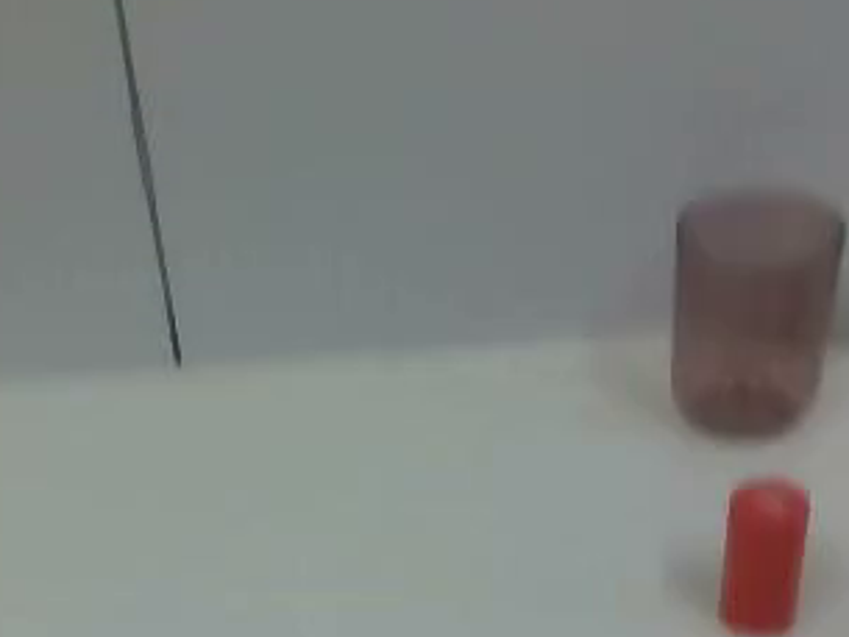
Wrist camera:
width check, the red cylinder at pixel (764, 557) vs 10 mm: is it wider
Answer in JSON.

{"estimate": true}

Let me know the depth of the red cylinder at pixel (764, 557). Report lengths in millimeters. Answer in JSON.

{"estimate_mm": 650}

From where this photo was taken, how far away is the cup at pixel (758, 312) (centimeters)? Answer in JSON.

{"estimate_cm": 73.9}

